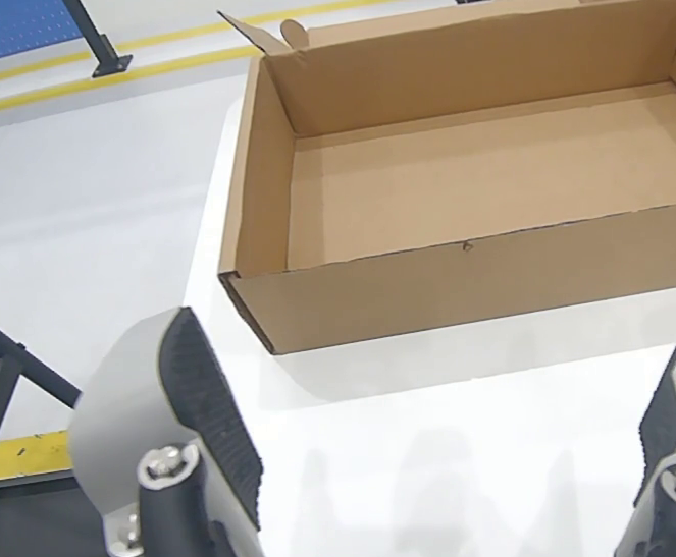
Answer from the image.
camera-to-surface at x=468, y=38 distance ... 13.7 in
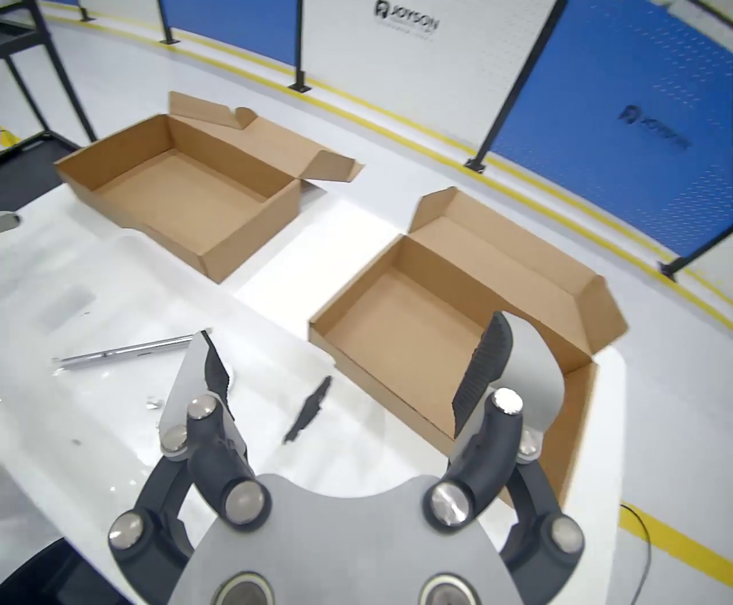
camera-to-surface at x=203, y=323 distance ... 14.0 in
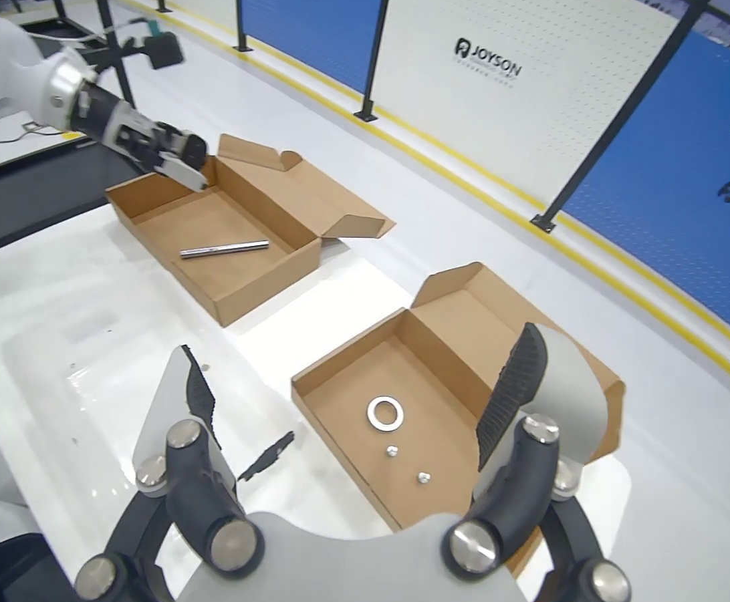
camera-to-surface at x=234, y=463 distance ... 15.0 in
